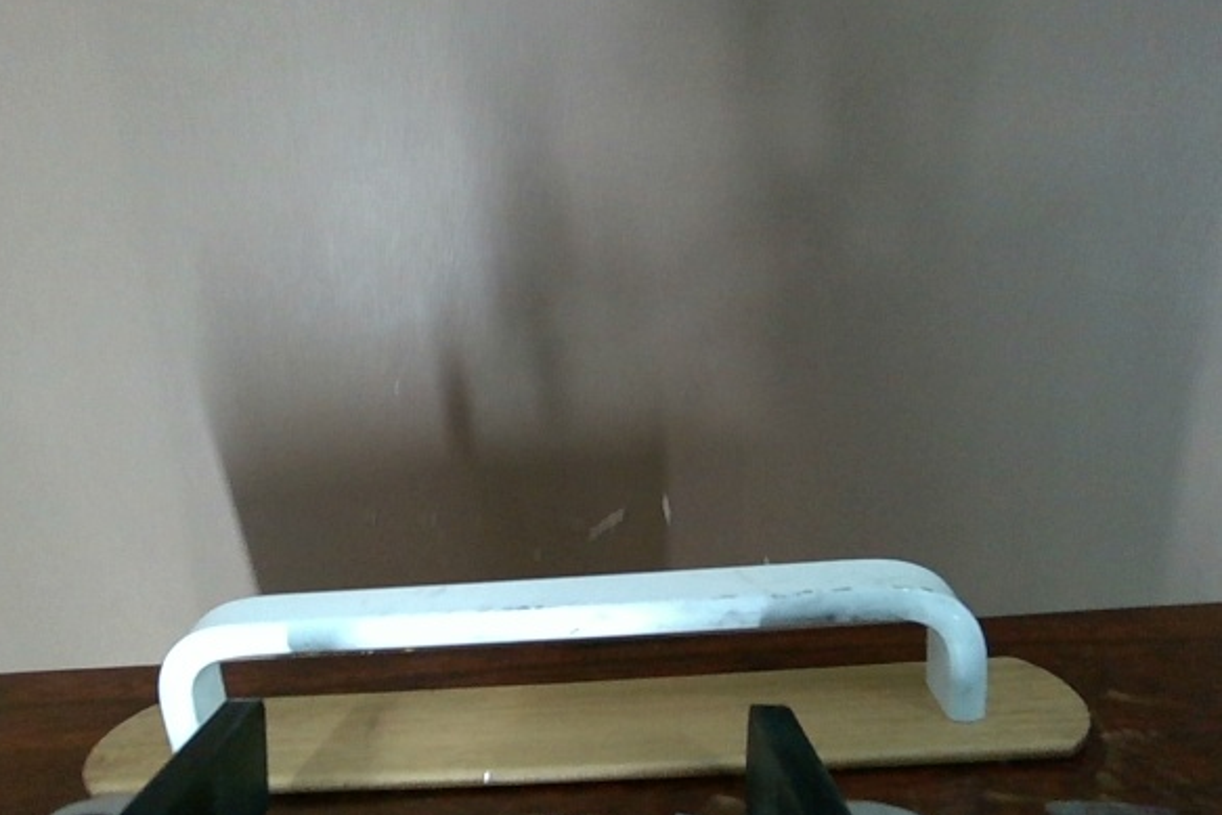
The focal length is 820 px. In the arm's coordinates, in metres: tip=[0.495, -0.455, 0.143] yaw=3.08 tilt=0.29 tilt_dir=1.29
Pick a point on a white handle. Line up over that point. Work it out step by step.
White handle: pixel (573, 612)
Spot straight below the gripper: (555, 440)
Gap right in the image ≈ 0.013 m
Gap up in the image ≈ 0.025 m, ignoring height (the point only appears below the landing spot because of the viewpoint)
Image right, in the arm's axes = (cos(yaw), sin(yaw)) = (cos(3.08), sin(3.08)) = (-0.998, 0.062)
Image up, in the arm's axes = (-sin(yaw), cos(yaw)) = (-0.062, -0.998)
Move = gap right * image right + gap up * image up = 0.013 * (-0.998, 0.062) + 0.025 * (-0.062, -0.998) = (-0.015, -0.024) m
Goal = tip + move = (0.495, -0.455) + (-0.015, -0.024) = (0.480, -0.479) m
Distance to move = sqrt((-0.015)^2 + (-0.024)^2) = 0.028 m
Lined up before the move (within 0.02 m)? 0.028 >= 0.02, so no
